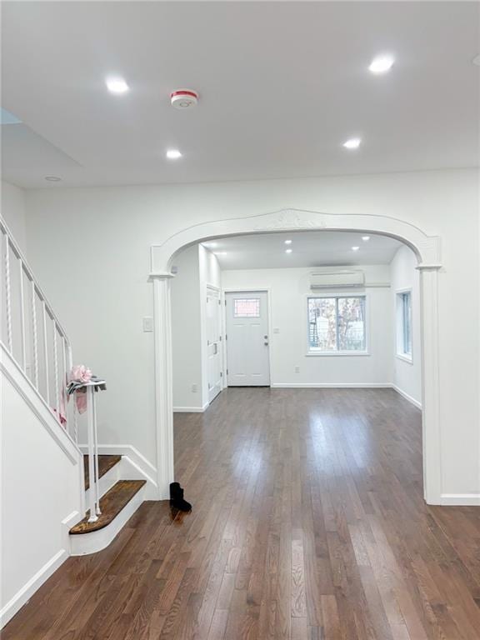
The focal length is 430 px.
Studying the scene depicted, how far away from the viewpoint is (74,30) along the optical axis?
5.55 ft

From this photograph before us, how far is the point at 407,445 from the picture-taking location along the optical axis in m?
4.89

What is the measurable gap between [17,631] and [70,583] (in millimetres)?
396

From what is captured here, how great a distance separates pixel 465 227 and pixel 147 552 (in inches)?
129

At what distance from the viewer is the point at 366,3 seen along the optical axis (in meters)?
1.58

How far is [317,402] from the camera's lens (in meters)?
7.29

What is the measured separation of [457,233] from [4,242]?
11.2 feet

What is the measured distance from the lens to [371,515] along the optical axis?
321 cm

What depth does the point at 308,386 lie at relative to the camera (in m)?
8.69

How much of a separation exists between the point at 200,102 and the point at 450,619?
288cm

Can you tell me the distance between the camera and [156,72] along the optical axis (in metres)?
1.99

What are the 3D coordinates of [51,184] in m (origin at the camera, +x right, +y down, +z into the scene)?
(-1.60, -1.15, 3.66)

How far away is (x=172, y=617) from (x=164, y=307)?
2.19m

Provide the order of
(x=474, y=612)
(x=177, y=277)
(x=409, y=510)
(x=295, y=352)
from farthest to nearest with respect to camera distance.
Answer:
(x=295, y=352) > (x=177, y=277) > (x=409, y=510) > (x=474, y=612)

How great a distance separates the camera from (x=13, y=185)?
3631 mm

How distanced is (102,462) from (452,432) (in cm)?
280

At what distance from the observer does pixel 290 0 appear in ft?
5.07

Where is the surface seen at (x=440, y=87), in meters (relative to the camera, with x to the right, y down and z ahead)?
(1.02, -1.18, 2.20)

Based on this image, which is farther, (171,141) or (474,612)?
(171,141)

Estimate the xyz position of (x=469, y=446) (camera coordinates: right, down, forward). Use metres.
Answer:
(1.79, 0.98, 3.38)

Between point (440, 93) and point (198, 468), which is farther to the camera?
point (198, 468)

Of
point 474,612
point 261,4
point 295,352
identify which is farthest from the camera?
point 295,352

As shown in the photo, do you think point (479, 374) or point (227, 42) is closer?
point (227, 42)
